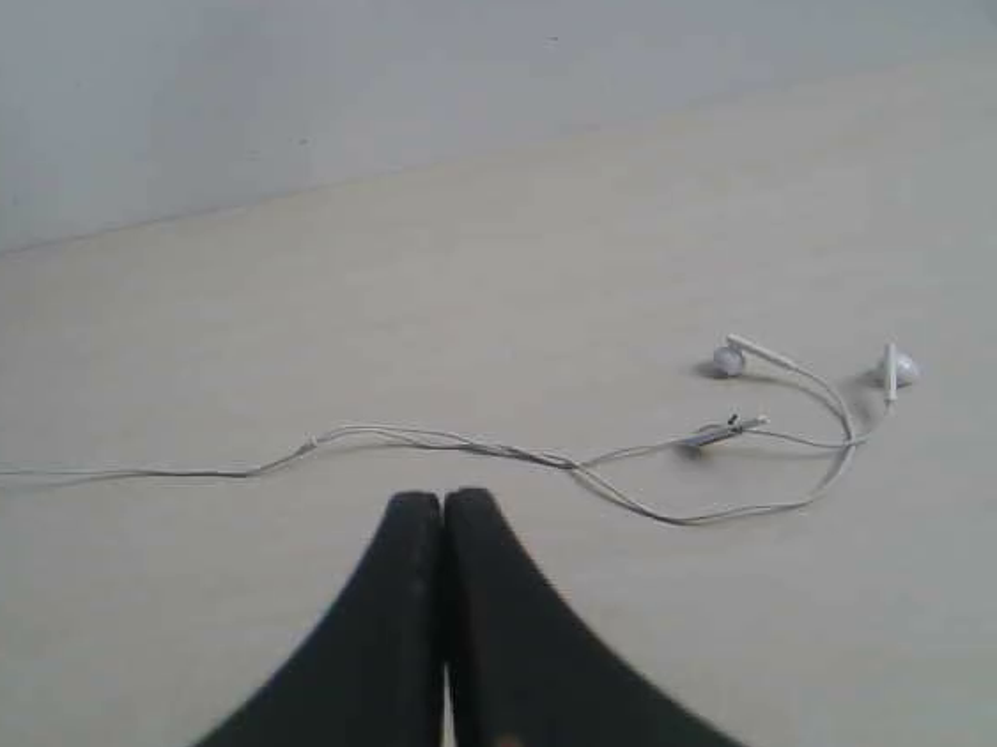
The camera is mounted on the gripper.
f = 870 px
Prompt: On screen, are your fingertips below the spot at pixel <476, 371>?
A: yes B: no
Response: A

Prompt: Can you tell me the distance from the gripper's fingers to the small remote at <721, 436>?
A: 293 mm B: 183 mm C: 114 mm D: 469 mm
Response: A

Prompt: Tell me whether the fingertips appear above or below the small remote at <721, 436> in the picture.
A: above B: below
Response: B

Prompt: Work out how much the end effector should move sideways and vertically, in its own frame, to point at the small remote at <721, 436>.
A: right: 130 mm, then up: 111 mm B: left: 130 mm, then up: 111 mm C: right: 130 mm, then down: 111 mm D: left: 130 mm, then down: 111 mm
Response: C

